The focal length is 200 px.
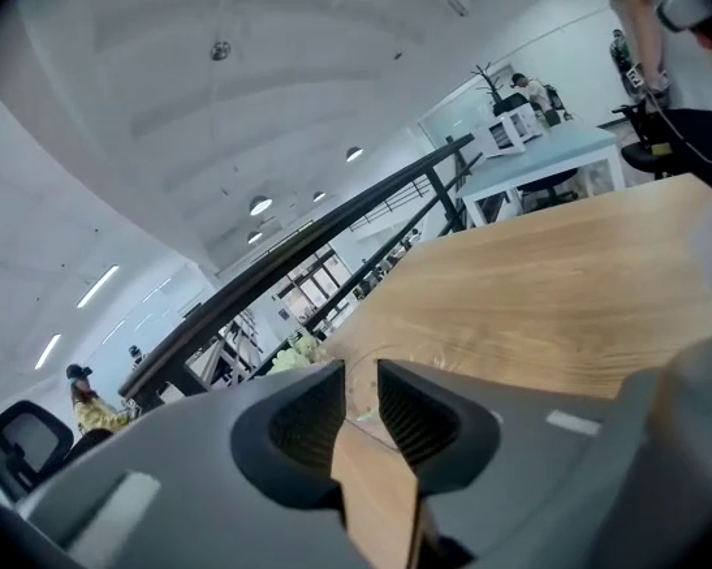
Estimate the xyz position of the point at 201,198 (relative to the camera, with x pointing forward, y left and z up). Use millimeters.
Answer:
(3735, 3716, 1964)

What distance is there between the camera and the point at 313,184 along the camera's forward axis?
687.9 cm

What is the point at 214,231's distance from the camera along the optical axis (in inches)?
202.03

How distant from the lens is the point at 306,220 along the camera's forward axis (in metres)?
7.97

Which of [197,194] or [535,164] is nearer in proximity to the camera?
[535,164]

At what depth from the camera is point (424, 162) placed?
37.01 inches

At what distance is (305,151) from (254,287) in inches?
247.01

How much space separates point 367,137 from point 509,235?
268.72 inches

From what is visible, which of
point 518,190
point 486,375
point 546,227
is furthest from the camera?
point 518,190

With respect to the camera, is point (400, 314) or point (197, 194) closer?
point (400, 314)

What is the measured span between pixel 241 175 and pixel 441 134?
19.781ft

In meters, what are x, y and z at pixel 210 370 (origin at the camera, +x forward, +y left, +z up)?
(1.113, 0.976, -0.592)

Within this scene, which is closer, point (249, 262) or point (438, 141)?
point (438, 141)

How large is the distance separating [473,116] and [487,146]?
535.3 cm

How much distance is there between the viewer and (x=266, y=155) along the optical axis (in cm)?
413.9

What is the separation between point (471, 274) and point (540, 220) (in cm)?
21.0

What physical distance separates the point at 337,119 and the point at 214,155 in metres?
3.59

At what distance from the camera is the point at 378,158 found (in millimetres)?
5925

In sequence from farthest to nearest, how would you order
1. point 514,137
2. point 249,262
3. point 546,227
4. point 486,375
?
point 249,262
point 514,137
point 546,227
point 486,375

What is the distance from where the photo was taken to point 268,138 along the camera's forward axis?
12.010 ft

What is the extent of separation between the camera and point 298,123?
378.3cm

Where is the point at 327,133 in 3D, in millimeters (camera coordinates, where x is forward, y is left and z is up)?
(4936, 914, 4547)

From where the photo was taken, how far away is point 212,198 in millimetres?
4062
